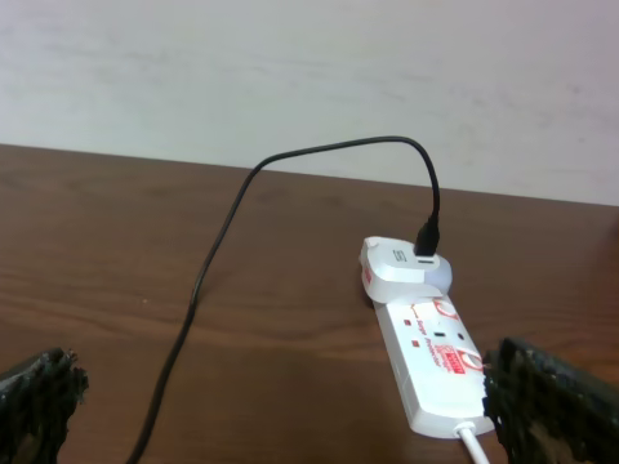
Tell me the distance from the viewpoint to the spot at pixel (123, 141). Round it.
Its depth is about 59 centimetres.
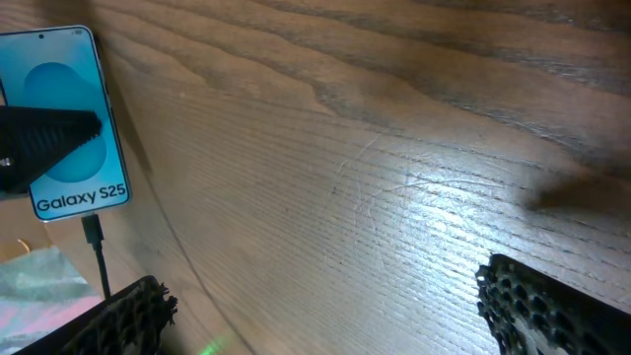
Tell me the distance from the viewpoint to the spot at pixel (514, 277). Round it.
Its depth is about 8 centimetres.
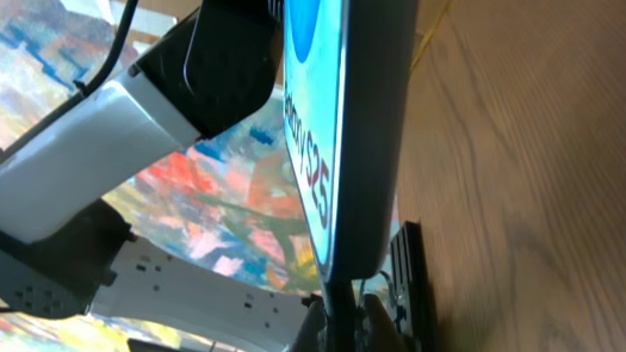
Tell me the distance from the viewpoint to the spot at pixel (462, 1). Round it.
Its depth is about 63 centimetres.
